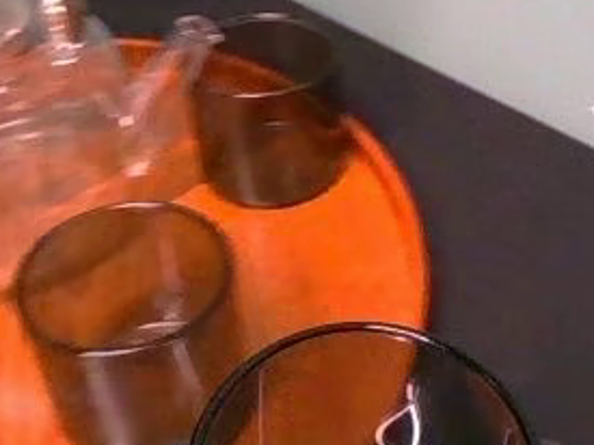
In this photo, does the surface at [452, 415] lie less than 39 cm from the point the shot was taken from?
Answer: yep
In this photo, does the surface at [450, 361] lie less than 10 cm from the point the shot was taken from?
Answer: nope
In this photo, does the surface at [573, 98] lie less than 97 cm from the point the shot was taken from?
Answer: yep
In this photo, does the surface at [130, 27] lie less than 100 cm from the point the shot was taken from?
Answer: yep
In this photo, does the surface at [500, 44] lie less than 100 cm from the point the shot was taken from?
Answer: yep
